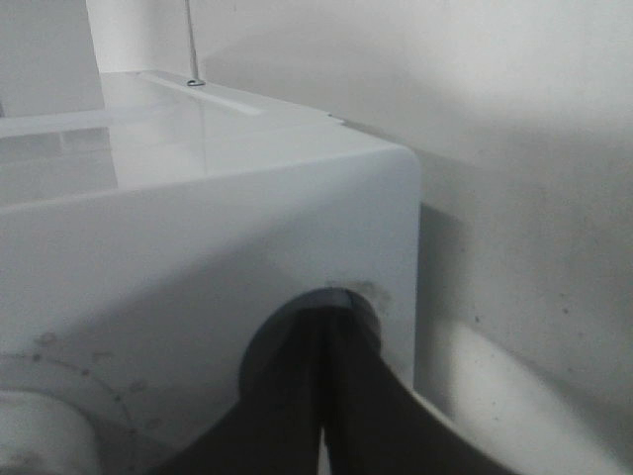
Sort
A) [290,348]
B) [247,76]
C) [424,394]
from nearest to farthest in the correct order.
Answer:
[290,348] → [424,394] → [247,76]

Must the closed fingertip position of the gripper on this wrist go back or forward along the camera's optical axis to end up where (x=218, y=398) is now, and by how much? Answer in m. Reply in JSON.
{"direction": "back", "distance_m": 0.022}

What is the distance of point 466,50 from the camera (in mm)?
116

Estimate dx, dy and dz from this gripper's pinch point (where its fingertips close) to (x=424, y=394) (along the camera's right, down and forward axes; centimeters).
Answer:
(3.3, 2.3, 3.3)

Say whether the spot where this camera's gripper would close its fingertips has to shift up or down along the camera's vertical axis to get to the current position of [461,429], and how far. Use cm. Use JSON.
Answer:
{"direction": "down", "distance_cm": 2.9}

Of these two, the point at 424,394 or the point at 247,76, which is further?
the point at 247,76

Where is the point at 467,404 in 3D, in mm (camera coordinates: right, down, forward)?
(42, 51, 137)

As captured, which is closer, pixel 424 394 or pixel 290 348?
pixel 290 348

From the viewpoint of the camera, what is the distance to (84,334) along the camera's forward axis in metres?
0.083

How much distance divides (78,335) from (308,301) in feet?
0.140

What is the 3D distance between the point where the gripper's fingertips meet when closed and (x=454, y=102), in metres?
0.069

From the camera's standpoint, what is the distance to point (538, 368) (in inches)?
4.41

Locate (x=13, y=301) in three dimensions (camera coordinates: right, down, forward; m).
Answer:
(-0.047, 0.013, 0.077)

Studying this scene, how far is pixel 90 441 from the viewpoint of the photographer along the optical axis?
82 mm

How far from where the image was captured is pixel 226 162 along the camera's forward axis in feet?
0.314

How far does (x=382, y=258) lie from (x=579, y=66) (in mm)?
53

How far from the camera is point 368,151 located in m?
0.102

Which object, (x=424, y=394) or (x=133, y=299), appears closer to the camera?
(x=133, y=299)

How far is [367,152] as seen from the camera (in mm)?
102

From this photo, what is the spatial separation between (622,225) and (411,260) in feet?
0.136

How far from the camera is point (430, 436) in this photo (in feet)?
0.226

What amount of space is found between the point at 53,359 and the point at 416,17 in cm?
11.3

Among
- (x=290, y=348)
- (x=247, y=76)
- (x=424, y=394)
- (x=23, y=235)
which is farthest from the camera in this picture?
(x=247, y=76)

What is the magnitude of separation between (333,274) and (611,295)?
0.053 m

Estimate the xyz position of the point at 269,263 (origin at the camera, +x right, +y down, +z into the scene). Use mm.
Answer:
(-9, 9, 96)

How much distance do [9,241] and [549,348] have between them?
105mm

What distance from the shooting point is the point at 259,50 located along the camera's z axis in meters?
0.228
